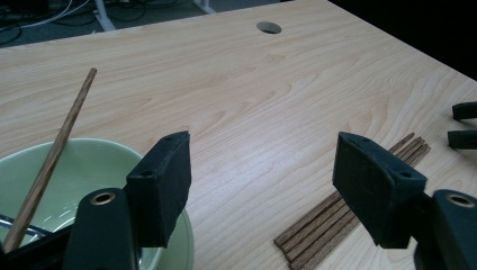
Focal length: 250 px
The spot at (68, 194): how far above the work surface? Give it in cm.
3.2 centimetres
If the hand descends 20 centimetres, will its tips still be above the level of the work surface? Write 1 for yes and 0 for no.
0
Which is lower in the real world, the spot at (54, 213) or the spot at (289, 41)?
the spot at (289, 41)
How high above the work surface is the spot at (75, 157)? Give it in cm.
5.9 centimetres
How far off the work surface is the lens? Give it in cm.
21.2 centimetres
